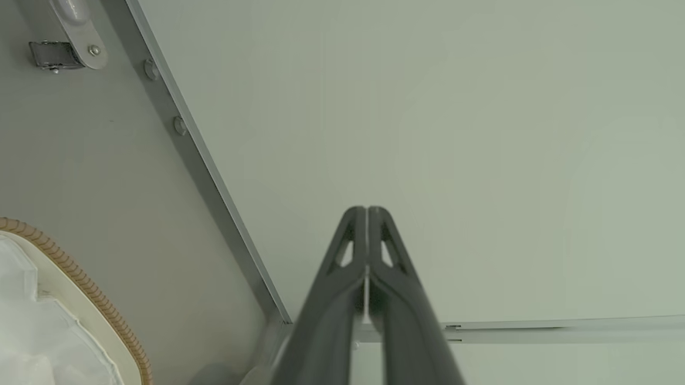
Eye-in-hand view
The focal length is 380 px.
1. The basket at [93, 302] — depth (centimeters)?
~39.9 cm
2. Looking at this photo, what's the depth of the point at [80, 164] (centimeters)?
~55.5 cm
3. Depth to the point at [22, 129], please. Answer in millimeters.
~483 mm
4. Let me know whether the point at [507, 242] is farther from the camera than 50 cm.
yes
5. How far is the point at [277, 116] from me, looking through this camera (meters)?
~0.647 m
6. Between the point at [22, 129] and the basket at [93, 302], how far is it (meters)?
~0.261 m
